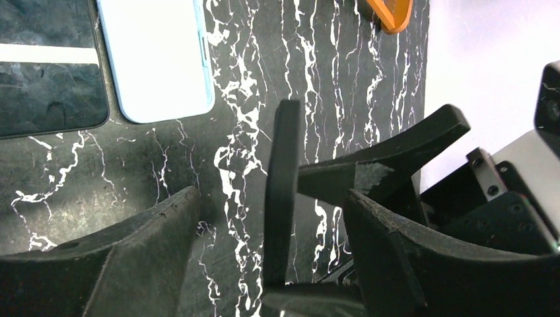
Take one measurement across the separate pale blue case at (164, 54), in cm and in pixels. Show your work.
Physical size ≈ 7.8 cm
Endpoints: (110, 63), (207, 48)
Apparent size = √((207 - 110)² + (63 - 48)²) = 98 px
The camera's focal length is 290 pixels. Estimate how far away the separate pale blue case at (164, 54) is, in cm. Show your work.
Distance = focal length × physical size / apparent size = 290 × 7.8 / 98 = 23.1 cm
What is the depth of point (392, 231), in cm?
9.2
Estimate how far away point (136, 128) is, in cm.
21.7
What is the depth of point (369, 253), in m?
0.11
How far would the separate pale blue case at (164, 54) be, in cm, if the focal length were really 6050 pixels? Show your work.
Distance = focal length × physical size / apparent size = 6050 × 7.8 / 98 = 481.5 cm
